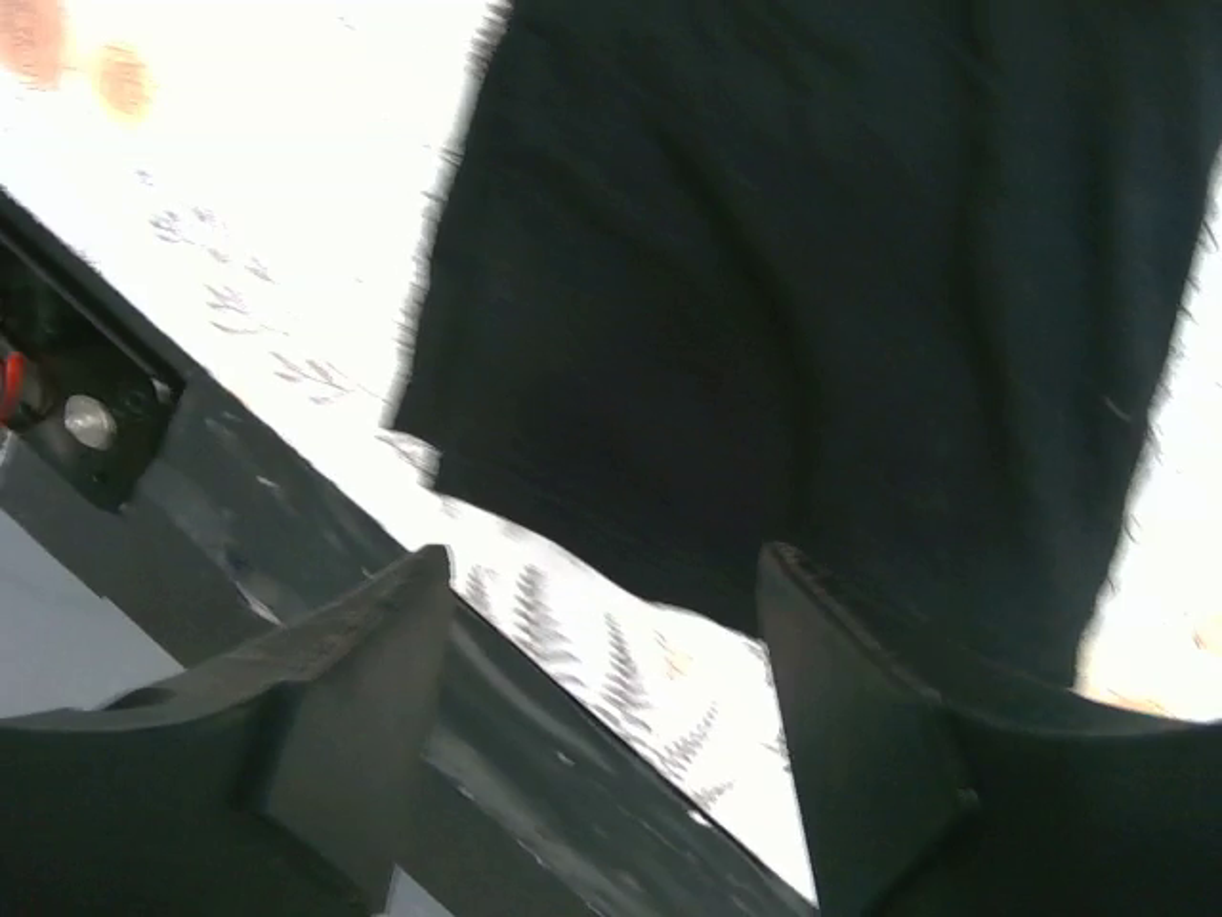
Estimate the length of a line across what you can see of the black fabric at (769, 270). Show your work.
True size ≈ 18.2 cm
Endpoints: (450, 200), (1164, 357)
Size in pixels = √((1164 − 450)² + (357 − 200)²) = 731 px
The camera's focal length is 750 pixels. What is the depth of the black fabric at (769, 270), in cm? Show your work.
Distance from the camera = focal length × true size ÷ size in pixels = 750 × 18.2 ÷ 731 = 18.7 cm
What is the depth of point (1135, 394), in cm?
17.0
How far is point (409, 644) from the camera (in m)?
0.115
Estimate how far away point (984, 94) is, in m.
0.160
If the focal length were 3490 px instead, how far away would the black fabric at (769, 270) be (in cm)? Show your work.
Distance from the camera = focal length × true size ÷ size in pixels = 3490 × 18.2 ÷ 731 = 86.9 cm
